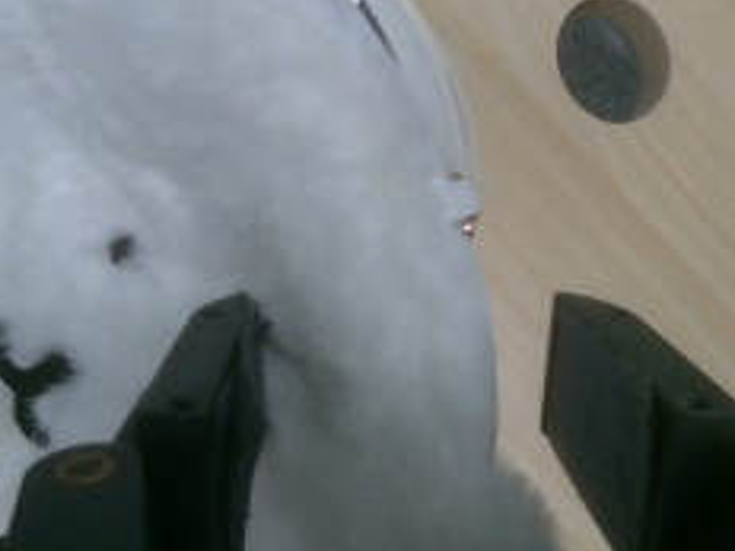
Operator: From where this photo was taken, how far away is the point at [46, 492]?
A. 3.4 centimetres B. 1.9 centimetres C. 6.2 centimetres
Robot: C. 6.2 centimetres
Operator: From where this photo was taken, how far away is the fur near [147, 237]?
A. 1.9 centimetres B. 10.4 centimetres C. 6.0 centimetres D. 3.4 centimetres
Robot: B. 10.4 centimetres
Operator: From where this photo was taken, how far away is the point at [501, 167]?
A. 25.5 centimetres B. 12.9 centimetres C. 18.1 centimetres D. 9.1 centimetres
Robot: A. 25.5 centimetres
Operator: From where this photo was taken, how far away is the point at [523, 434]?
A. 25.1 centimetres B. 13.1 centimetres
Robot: A. 25.1 centimetres
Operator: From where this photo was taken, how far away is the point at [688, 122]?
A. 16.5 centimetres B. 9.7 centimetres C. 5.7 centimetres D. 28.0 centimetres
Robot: D. 28.0 centimetres
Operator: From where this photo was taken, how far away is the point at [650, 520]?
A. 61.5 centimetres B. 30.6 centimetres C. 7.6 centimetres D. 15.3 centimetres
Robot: C. 7.6 centimetres
